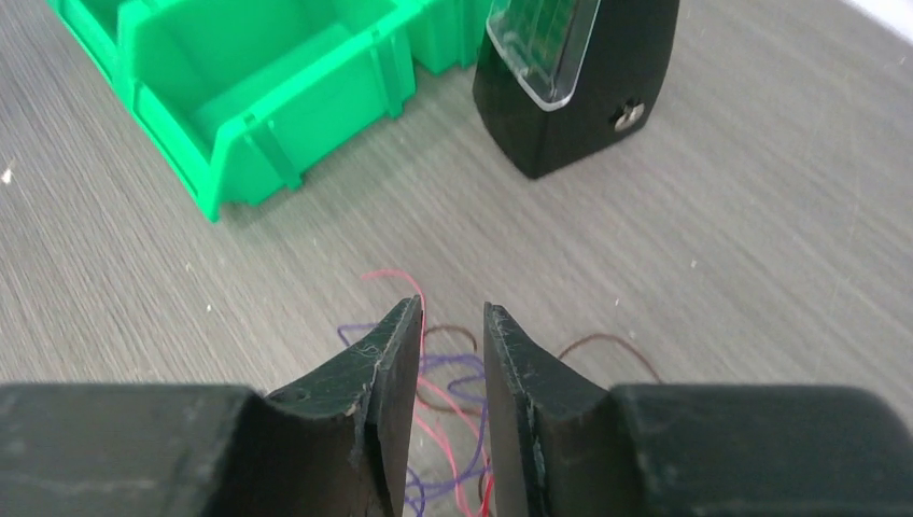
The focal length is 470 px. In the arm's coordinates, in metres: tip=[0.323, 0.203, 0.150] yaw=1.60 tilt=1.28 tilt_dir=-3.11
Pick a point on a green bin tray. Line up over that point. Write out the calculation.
Green bin tray: at (252, 81)
Spot straight below the gripper: (457, 378)
Gap right in the picture ~ -0.159 m
Gap up in the picture ~ 0.223 m
Picture right, in the arm's axes = (cos(yaw), sin(yaw)) = (cos(1.60), sin(1.60)) = (-0.029, 1.000)
Picture up, in the arm's axes = (-sin(yaw), cos(yaw)) = (-1.000, -0.029)
Move = gap right * picture right + gap up * picture up = -0.159 * (-0.029, 1.000) + 0.223 * (-1.000, -0.029) = (-0.218, -0.165) m
New position = tip + move = (0.323, 0.203) + (-0.218, -0.165) = (0.105, 0.038) m
Distance to move = sqrt((-0.218)**2 + (-0.165)**2) = 0.273 m
Lined up already (within 0.02 m)? 0.273 >= 0.02, so no
